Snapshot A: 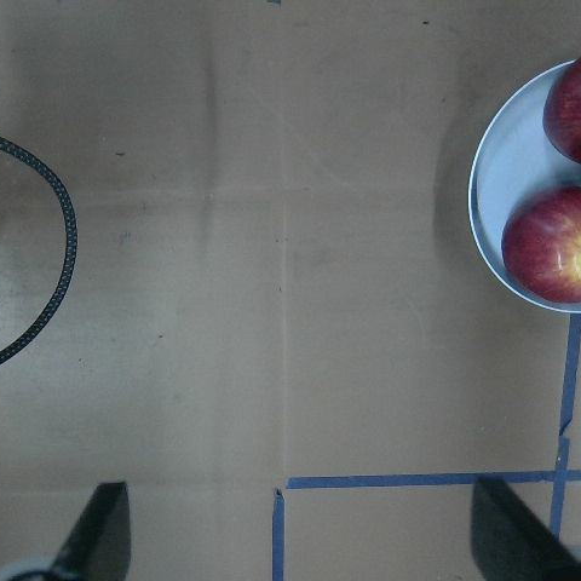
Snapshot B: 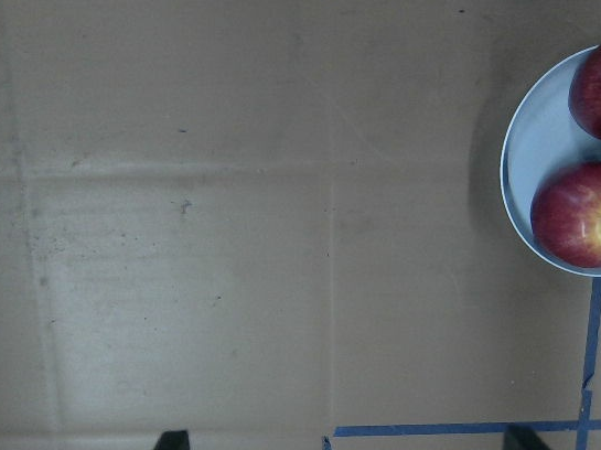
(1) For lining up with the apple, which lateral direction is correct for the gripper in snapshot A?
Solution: right
